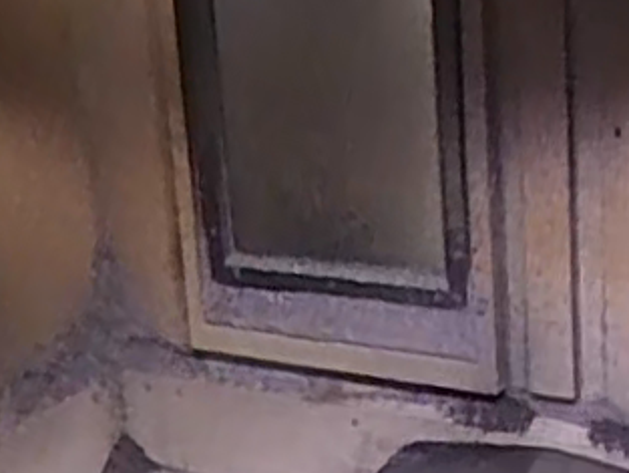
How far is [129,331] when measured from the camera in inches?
102.29

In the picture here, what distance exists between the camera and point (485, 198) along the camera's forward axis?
2.015 metres

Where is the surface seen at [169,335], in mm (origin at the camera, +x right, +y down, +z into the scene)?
(-310, 210, 2547)

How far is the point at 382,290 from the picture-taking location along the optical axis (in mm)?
2204

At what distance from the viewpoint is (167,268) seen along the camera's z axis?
2.546 meters

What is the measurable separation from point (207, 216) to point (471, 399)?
66.5 cm

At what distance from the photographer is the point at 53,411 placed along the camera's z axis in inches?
97.99

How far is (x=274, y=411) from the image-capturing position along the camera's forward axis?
95.19 inches

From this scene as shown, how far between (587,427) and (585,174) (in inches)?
18.24

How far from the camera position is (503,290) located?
79.42 inches

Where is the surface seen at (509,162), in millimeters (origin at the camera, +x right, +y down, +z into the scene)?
(333, -127, 1950)

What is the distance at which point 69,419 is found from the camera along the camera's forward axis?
2.521 meters

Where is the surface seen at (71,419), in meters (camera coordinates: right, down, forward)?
(-0.512, 0.383, 2.522)

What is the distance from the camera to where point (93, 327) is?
2.583 metres
